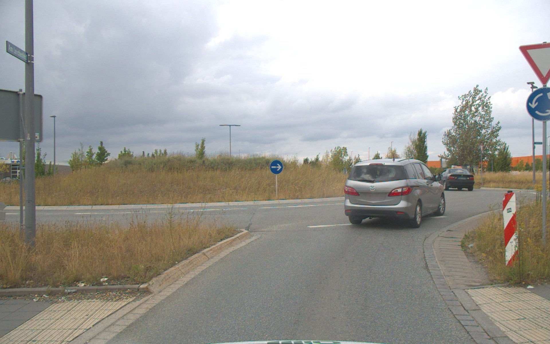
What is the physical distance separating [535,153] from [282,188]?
68.9 feet

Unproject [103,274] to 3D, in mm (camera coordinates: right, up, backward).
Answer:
(-2296, -1311, -6043)

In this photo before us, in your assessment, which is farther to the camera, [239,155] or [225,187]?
[239,155]

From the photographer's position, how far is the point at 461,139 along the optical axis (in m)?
56.8

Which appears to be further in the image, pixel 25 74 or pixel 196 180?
pixel 196 180

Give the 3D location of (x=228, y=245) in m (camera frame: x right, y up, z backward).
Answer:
(-0.95, -1.37, -8.65)

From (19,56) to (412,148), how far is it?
68363 millimetres

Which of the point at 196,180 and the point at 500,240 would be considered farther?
the point at 196,180

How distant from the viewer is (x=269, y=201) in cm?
1798

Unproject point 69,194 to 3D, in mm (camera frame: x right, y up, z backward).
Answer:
(-9457, -1086, -20845)

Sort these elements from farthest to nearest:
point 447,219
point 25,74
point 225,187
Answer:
point 225,187
point 447,219
point 25,74

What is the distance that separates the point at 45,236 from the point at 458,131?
179 ft

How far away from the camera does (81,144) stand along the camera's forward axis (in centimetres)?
6757

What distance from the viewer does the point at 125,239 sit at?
7.96 meters

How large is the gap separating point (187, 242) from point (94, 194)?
13883 mm

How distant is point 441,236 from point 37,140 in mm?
8358

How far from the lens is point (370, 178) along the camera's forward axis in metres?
10.9

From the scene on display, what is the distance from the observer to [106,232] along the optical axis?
8035 mm

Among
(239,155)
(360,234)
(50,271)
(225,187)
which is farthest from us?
(239,155)

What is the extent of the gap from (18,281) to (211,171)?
677 inches

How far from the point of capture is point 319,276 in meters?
6.57

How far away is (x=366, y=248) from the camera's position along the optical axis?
8.44 m

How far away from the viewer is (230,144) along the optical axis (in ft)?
183
